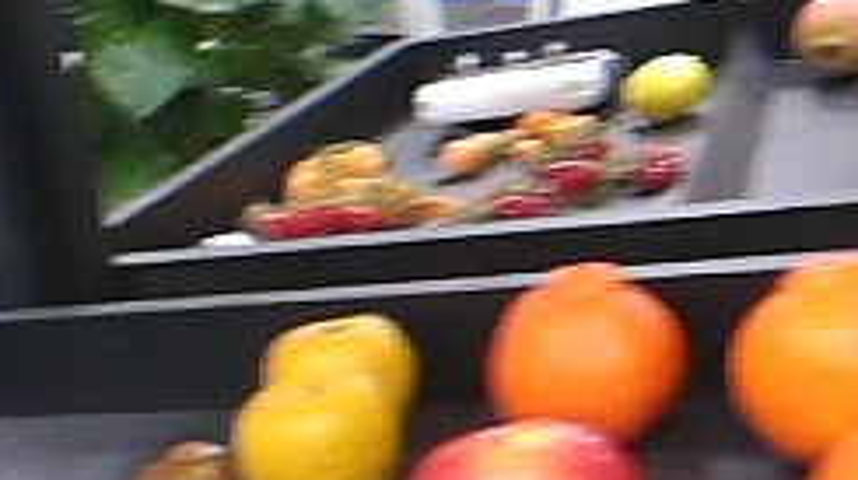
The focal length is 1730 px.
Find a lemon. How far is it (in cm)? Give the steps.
Pixel: (320, 436)
Edges: (232, 450), (400, 450)
Size in pixels = 400 - 232 = 168 px
True size ≈ 8.6 cm
Distance = focal length · true size / size in pixels = 1730 · 8.6 / 168 = 88.6 cm
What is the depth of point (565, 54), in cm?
171.1
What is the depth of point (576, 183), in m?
1.332
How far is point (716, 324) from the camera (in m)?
0.918
